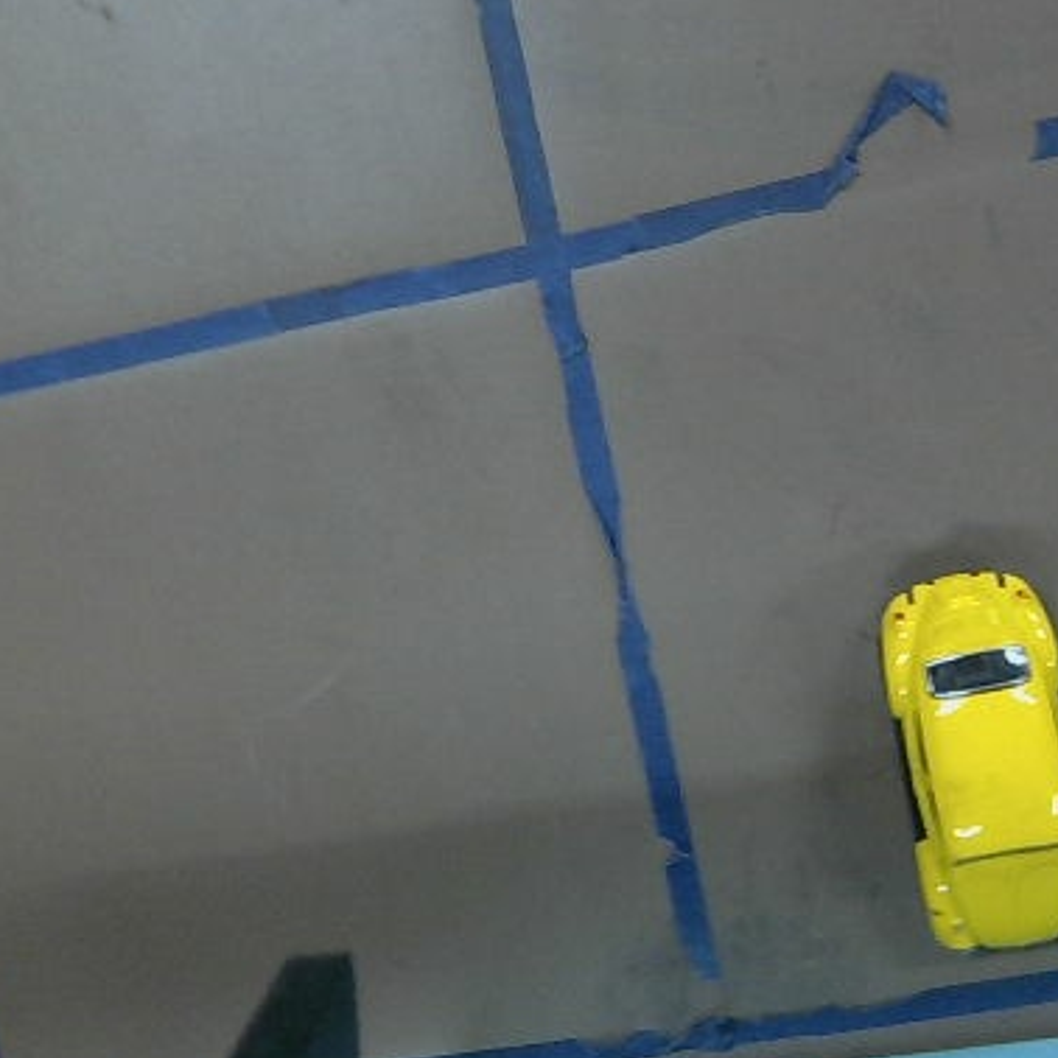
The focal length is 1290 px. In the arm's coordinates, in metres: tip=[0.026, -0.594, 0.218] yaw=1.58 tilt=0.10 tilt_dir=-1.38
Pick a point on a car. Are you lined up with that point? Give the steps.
Car: pixel (1009, 860)
Going straight down, the gripper lands at: (769, 631)
Offset right in the picture ≈ 0.062 m
Offset up in the picture ≈ -0.054 m
Picture right, in the arm's axes = (cos(yaw), sin(yaw)) = (cos(1.58), sin(1.58)) = (-0.009, 1.000)
Picture up, in the arm's axes = (-sin(yaw), cos(yaw)) = (-1.000, -0.009)
Move = offset right · picture right + offset up · picture up = 0.062 · (-0.009, 1.000) + (-0.054) · (-1.000, -0.009) = (0.053, 0.062) m
New position = tip + move = (0.026, -0.594) + (0.053, 0.062) = (0.079, -0.532) m
Length of the move = √(0.053² + 0.062²) = 0.082 m
Lined up (within 0.02 m)? 0.082 ≥ 0.02, so no
